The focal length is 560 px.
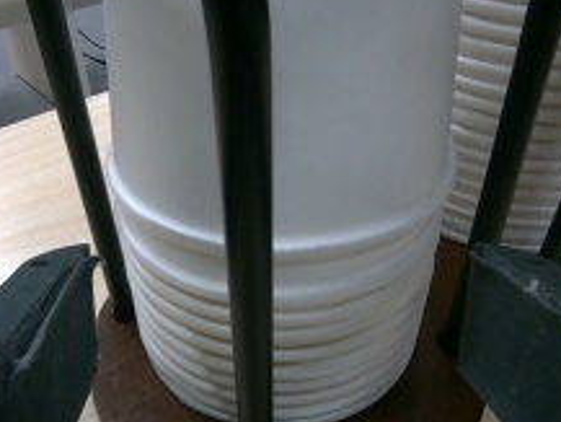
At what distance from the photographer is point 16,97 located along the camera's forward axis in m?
1.684

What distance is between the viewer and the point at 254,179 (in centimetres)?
6.7

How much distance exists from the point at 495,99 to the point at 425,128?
0.200 ft

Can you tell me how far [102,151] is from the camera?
0.259m

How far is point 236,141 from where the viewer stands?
64 mm

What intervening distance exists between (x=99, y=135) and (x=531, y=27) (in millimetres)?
215

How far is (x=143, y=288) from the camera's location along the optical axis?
11.9cm

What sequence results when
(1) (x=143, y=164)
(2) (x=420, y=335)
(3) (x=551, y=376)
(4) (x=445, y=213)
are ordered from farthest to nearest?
(4) (x=445, y=213), (2) (x=420, y=335), (1) (x=143, y=164), (3) (x=551, y=376)

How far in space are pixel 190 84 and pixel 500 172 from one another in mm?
64

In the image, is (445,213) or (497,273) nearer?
(497,273)

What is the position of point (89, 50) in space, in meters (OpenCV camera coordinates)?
(-0.594, -0.496, 1.708)

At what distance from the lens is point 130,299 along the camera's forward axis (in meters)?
0.149

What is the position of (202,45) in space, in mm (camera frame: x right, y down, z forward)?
(-11, -24, 82)

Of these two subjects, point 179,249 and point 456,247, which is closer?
point 179,249

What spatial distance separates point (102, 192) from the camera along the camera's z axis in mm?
129

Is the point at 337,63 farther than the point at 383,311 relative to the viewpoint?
No

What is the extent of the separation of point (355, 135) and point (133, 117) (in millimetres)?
38

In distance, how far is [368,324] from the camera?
0.376 feet

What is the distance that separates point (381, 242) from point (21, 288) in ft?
0.205

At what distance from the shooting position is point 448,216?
17.8cm

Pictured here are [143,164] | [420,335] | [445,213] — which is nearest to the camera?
[143,164]

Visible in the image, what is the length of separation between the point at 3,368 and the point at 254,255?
0.033m

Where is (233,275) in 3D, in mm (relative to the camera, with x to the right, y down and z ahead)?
(-7, 9, 77)
